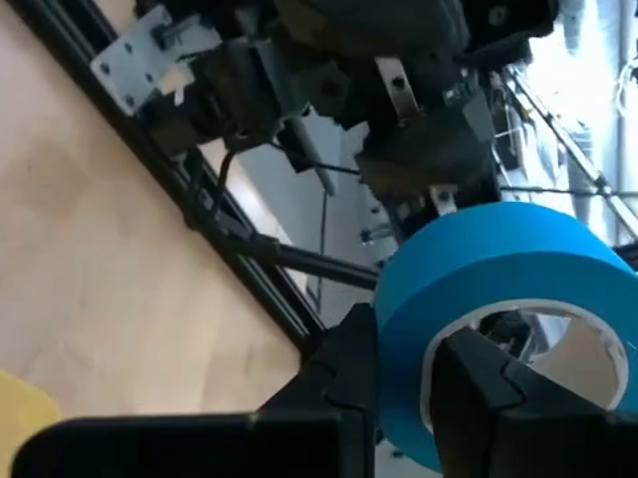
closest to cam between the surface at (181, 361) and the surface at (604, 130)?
surface at (181, 361)

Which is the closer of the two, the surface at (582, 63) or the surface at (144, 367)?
surface at (144, 367)

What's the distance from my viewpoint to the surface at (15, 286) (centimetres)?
27.8

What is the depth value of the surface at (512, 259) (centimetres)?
7.5

